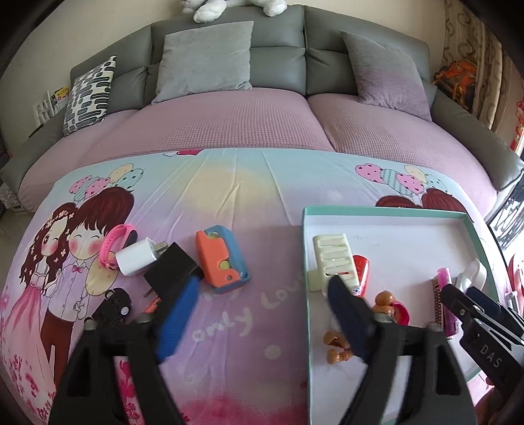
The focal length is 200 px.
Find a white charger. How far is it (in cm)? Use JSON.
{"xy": [135, 257], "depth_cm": 17.1}
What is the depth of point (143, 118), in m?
0.52
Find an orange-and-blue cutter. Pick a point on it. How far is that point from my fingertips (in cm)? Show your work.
Where the fingertips would meet: pixel (260, 277), depth ~ 13.1 cm
Orange-and-blue cutter: pixel (222, 263), depth ~ 18.8 cm
Forward = object depth - fingertip depth = 18.8 - 13.1 = 5.7 cm
Right of the fingertips ~ -3.6 cm
Down from the fingertips ~ 0.2 cm
Straight-line distance = sqrt(forward**2 + right**2 + down**2) = sqrt(5.7**2 + (-3.6)**2 + 0.2**2) = 6.7 cm
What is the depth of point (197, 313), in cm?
17.4
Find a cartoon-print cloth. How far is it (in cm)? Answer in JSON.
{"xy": [237, 368], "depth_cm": 14.2}
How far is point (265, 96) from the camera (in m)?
0.57
